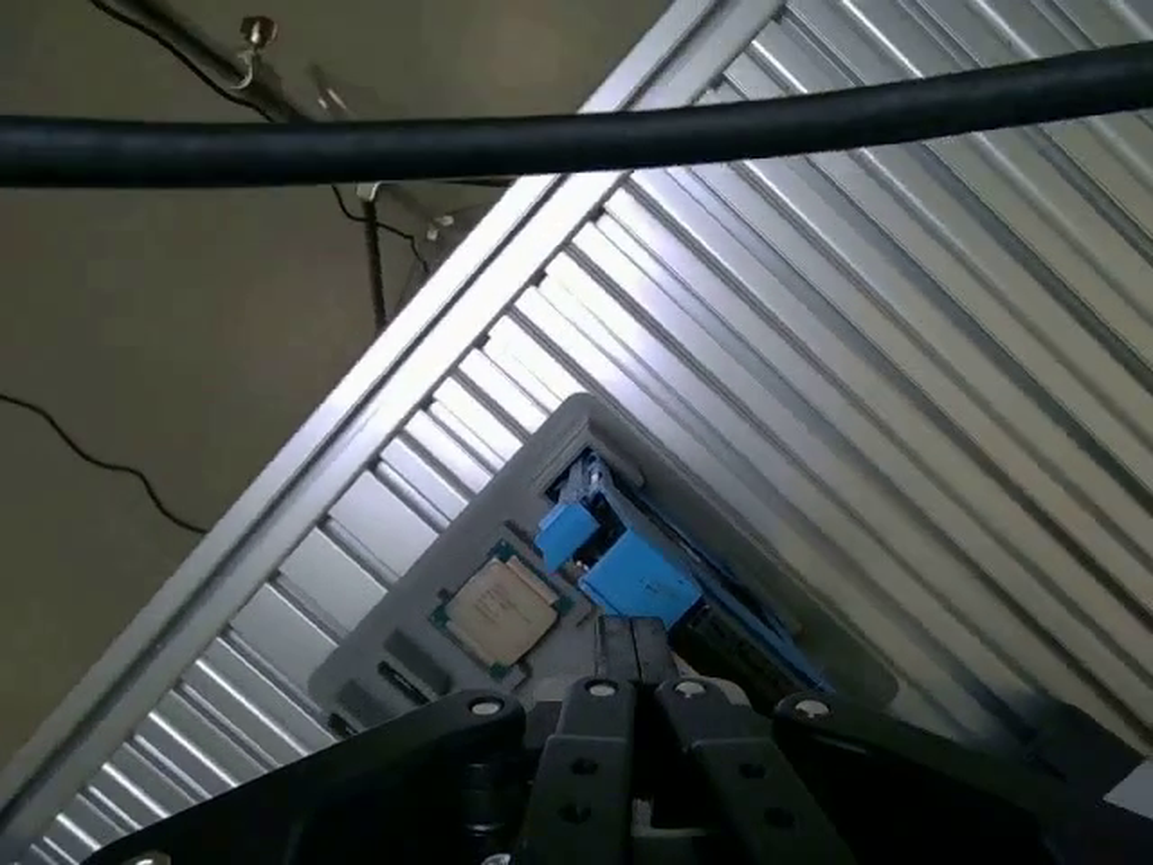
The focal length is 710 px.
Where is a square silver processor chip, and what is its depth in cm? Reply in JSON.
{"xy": [503, 608], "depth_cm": 32.8}
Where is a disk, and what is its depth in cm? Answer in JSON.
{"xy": [622, 570], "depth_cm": 18.1}
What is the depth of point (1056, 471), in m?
0.336
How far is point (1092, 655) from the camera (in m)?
0.345
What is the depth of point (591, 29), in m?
1.154
